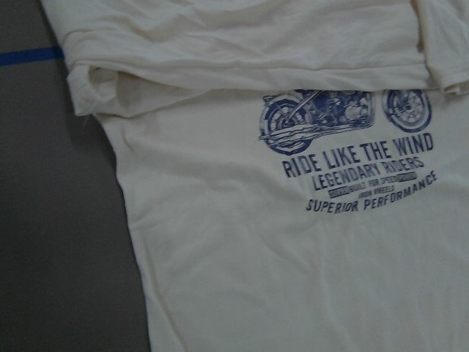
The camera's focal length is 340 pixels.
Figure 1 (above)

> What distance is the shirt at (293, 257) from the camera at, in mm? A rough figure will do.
about 275 millimetres
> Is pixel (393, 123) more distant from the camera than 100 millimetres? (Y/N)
Y
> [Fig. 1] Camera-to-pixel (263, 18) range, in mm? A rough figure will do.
about 304 millimetres
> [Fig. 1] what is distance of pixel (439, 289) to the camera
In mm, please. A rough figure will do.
about 311 millimetres
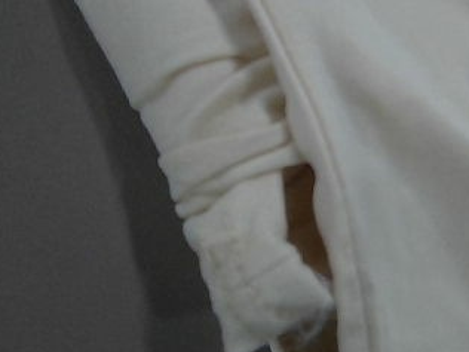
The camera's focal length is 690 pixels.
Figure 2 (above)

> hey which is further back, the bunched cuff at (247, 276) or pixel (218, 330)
pixel (218, 330)
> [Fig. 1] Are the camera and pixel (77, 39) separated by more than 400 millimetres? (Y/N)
N
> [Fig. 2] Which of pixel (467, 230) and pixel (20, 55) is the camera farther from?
pixel (20, 55)
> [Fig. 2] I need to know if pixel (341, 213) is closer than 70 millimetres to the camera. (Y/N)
N
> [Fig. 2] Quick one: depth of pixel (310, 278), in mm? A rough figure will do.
about 127 millimetres
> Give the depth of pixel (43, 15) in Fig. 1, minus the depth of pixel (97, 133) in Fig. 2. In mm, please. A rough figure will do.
102 millimetres
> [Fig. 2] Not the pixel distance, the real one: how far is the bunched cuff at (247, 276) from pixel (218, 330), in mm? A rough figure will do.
about 39 millimetres
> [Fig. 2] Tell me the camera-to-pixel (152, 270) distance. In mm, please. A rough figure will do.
about 164 millimetres
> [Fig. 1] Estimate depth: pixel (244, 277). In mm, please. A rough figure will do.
about 264 millimetres
